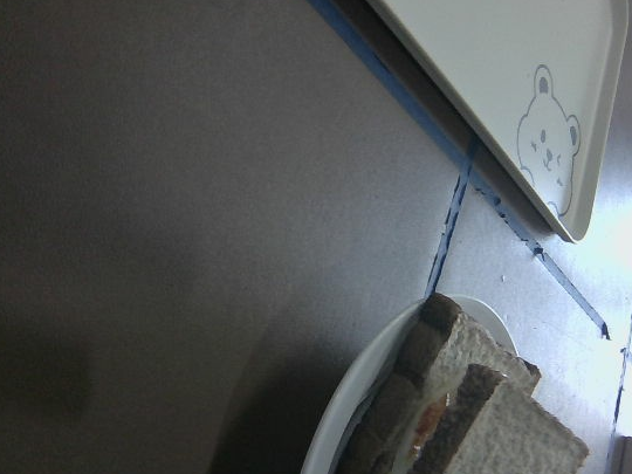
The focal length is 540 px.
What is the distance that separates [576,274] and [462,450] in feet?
0.966

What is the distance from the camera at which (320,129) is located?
236 millimetres

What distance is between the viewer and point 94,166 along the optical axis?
169 mm

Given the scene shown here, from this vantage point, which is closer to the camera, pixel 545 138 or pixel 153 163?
pixel 153 163

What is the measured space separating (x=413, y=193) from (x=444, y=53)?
0.082 m

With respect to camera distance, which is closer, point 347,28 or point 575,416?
point 347,28

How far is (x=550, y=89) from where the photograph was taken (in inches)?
15.85

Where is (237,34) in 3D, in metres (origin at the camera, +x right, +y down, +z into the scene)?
(-0.029, -0.075, 0.202)

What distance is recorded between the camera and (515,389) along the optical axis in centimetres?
22.4

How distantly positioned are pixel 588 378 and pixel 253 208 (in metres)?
0.405

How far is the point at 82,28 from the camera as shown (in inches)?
6.44

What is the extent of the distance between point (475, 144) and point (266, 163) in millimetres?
165

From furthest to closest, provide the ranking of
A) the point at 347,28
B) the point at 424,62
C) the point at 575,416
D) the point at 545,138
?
the point at 575,416
the point at 545,138
the point at 424,62
the point at 347,28

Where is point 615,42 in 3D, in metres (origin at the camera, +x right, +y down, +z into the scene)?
(0.275, -0.179, 0.494)

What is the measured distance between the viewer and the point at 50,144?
159 millimetres

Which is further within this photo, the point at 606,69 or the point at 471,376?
the point at 606,69

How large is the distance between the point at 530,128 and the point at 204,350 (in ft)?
0.948

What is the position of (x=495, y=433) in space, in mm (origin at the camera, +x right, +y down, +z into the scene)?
(73, 80, 221)

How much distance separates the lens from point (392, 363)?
0.238 m

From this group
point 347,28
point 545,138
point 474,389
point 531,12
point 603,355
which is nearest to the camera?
point 474,389

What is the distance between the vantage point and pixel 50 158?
0.159 metres

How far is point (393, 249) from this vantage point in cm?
27.7

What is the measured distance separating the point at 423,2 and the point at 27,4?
0.199 m
